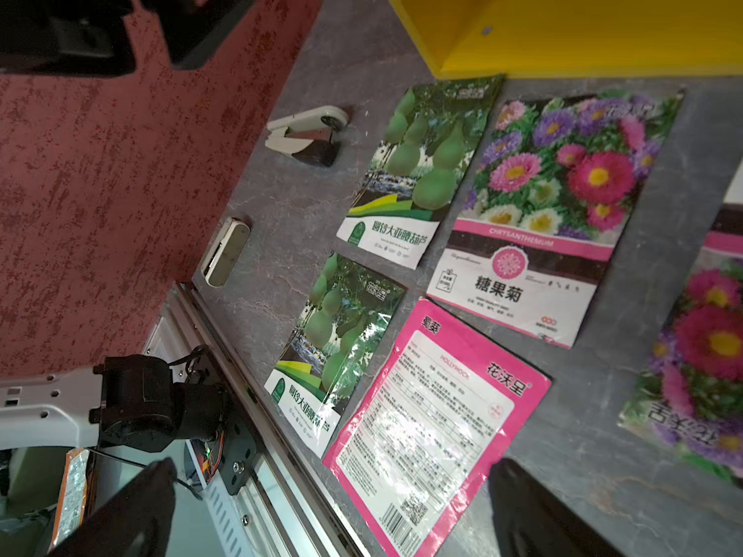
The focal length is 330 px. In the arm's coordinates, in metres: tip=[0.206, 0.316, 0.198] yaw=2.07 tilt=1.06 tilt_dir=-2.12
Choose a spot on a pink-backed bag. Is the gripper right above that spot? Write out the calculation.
Pink-backed bag: pixel (433, 427)
Going straight down, the gripper lands at: (513, 458)
Gap right in the picture ≈ -0.053 m
Gap up in the picture ≈ 0.019 m
Picture right, in the arm's axes = (cos(yaw), sin(yaw)) = (cos(2.07), sin(2.07)) = (-0.479, 0.878)
Picture up, in the arm's axes = (-sin(yaw), cos(yaw)) = (-0.878, -0.479)
Move = gap right · picture right + gap up · picture up = -0.053 · (-0.479, 0.878) + 0.019 · (-0.878, -0.479) = (0.009, -0.056) m
New position = tip + move = (0.206, 0.316) + (0.009, -0.056) = (0.215, 0.260) m
Distance to move = √(0.009² + (-0.056)²) = 0.057 m
Lined up (within 0.02 m)? 0.057 ≥ 0.02, so no
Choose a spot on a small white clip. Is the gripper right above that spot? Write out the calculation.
Small white clip: pixel (305, 131)
Going straight down, the gripper lands at: (513, 458)
Gap right in the picture ≈ -0.177 m
Gap up in the picture ≈ 0.370 m
Picture right, in the arm's axes = (cos(yaw), sin(yaw)) = (cos(2.07), sin(2.07)) = (-0.479, 0.878)
Picture up, in the arm's axes = (-sin(yaw), cos(yaw)) = (-0.878, -0.479)
Move = gap right · picture right + gap up · picture up = -0.177 · (-0.479, 0.878) + 0.370 · (-0.878, -0.479) = (-0.240, -0.333) m
New position = tip + move = (0.206, 0.316) + (-0.240, -0.333) = (-0.034, -0.017) m
Distance to move = √((-0.240)² + (-0.333)²) = 0.410 m
Lined up (within 0.02 m)? 0.410 ≥ 0.02, so no
